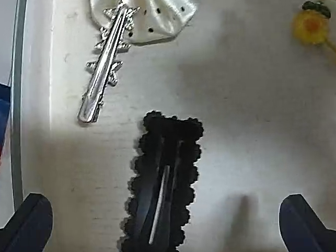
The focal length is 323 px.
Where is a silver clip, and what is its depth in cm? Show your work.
Location: (107, 62)
Opposite edges: (89, 124), (121, 6)
Size in pixels = sqrt((121 - 89)^2 + (124 - 6)^2) = 122 px
Physical size: about 6.0 cm
Depth = focal length * physical size / size in pixels = 323 * 6.0 / 122 = 15.9 cm
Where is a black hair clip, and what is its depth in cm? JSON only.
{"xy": [159, 198], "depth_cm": 14.5}
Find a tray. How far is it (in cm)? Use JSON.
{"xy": [37, 119], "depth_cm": 14.6}
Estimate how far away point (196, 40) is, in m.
0.158
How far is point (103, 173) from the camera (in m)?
0.154
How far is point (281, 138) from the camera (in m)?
0.148
